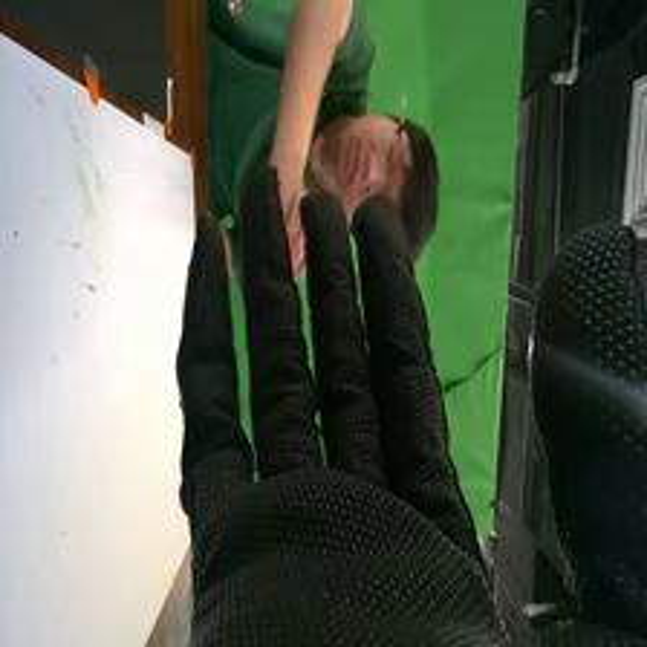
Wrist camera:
the spot at pixel x=417, y=96 observed depth: 144 centimeters
the spot at pixel x=506, y=218 distance from lens: 161 centimeters
real distance the spot at pixel x=417, y=96 to the spot at pixel x=460, y=307: 61 centimeters
the spot at pixel x=460, y=307 camera distance: 161 centimeters
